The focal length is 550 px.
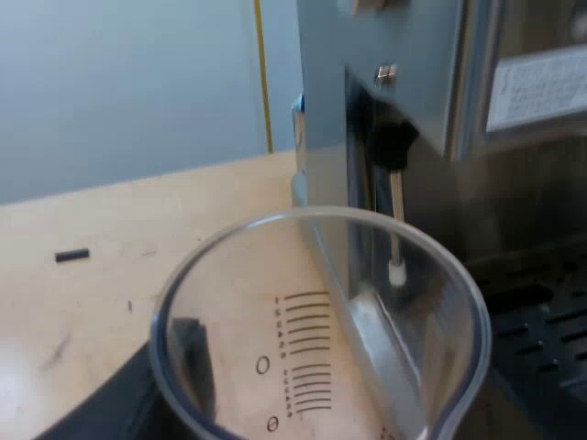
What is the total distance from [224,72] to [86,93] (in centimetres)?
24.0

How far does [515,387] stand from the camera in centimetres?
8.4

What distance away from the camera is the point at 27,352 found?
0.456 metres

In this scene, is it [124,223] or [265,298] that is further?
[124,223]

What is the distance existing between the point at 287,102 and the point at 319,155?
2.206ft

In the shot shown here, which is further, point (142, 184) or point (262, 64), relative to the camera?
point (262, 64)

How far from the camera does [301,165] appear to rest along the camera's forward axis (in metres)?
0.546

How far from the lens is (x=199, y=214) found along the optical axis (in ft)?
1.911

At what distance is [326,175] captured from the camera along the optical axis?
399 millimetres

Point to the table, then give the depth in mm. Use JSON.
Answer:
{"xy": [93, 229], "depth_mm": 574}

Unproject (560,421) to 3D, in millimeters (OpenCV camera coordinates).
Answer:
(35, 25, 74)

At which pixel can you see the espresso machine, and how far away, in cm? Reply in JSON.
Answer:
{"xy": [385, 92], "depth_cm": 26.0}

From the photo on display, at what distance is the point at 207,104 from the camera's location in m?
1.025

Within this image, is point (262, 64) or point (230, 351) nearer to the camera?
point (230, 351)

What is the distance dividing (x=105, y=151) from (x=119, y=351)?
67.1 centimetres

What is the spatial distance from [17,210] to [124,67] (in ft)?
1.452

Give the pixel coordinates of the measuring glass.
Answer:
[321,321]

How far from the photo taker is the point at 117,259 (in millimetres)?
535

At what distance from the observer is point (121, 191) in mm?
627

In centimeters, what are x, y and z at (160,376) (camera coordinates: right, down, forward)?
(-2.3, 2.3, 9.1)
